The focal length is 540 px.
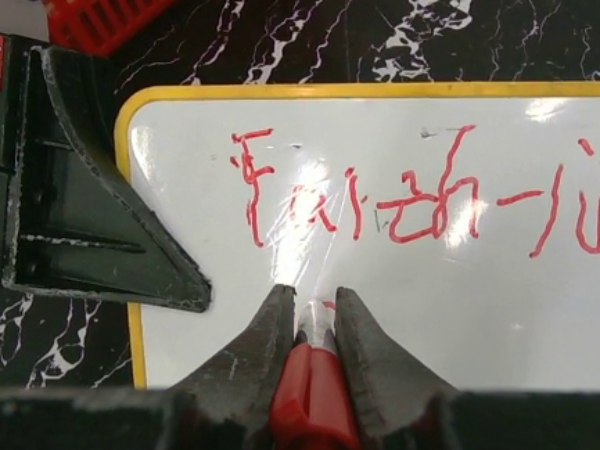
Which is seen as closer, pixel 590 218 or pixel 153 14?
pixel 590 218

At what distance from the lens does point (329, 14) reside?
0.475 m

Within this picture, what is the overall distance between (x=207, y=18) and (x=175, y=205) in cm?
31.9

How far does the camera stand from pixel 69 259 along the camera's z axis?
237 millimetres

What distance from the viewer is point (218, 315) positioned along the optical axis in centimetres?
24.2

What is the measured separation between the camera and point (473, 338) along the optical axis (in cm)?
22.3

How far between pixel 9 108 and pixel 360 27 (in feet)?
1.062

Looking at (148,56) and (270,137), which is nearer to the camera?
(270,137)

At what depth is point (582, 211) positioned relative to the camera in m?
0.207

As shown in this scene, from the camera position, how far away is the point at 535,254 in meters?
0.213

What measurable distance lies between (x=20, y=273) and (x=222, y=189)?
3.54 inches

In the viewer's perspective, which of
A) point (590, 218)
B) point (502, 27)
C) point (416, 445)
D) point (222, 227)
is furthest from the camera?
point (502, 27)

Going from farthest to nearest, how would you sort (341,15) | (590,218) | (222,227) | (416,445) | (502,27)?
(341,15) → (502,27) → (222,227) → (590,218) → (416,445)

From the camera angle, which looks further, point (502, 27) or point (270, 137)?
point (502, 27)

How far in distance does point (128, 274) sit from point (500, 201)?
0.520ft

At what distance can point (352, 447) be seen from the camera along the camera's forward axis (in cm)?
7.0

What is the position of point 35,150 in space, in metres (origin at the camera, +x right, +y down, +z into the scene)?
(-0.105, -0.030, 0.221)

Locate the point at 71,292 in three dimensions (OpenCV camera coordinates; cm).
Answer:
(-9.6, 2.9, 23.2)

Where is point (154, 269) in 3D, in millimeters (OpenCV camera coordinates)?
(-62, 19, 234)

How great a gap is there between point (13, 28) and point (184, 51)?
26.5 cm

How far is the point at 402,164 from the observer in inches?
8.52

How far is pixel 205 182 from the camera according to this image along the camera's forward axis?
0.233 m

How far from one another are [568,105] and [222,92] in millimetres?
136
